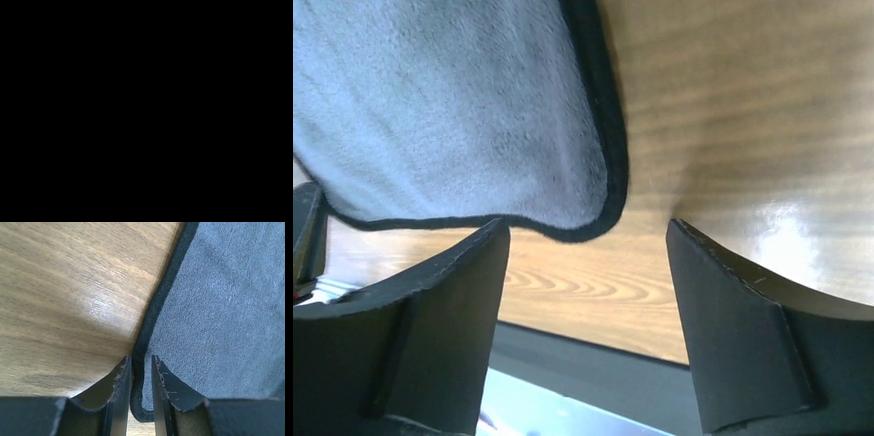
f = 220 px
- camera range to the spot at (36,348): 11.8 centimetres
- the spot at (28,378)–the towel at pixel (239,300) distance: 17.5 centimetres
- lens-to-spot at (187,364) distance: 17.9 centimetres
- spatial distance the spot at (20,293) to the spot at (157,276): 8.4 centimetres
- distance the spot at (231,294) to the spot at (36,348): 15.5 centimetres
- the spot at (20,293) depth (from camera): 10.7 centimetres
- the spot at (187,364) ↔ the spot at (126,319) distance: 7.0 centimetres
